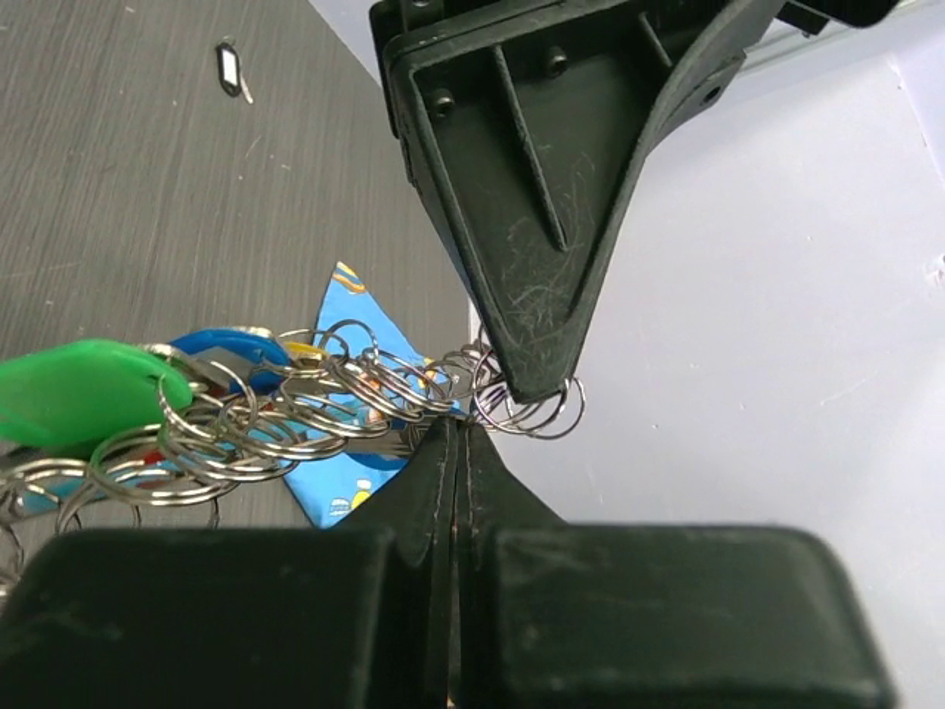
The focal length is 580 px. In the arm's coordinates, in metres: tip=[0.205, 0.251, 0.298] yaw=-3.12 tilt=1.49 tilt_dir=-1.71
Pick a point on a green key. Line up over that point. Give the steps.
Green key: pixel (110, 377)
Going straight down, the gripper lands: left of the image
Gap right in the image ≈ -0.060 m (measured in the arm's xy plane; from this camera angle, the point appears right of the landing spot)
Gap up in the image ≈ -0.001 m
Image right, in the arm's axes = (cos(yaw), sin(yaw)) = (cos(-3.12), sin(-3.12)) = (-1.000, -0.022)
Image up, in the arm's axes = (-sin(yaw), cos(yaw)) = (0.022, -1.000)
Move = gap right * image right + gap up * image up = -0.060 * (-1.000, -0.022) + (-0.001) * (0.022, -1.000) = (0.060, 0.002) m
Goal = tip + move = (0.205, 0.251) + (0.060, 0.002) = (0.265, 0.253) m
Length of the move = sqrt(0.060^2 + 0.002^2) = 0.060 m
Lined up already (within 0.02 m)? 0.060 >= 0.02, so no
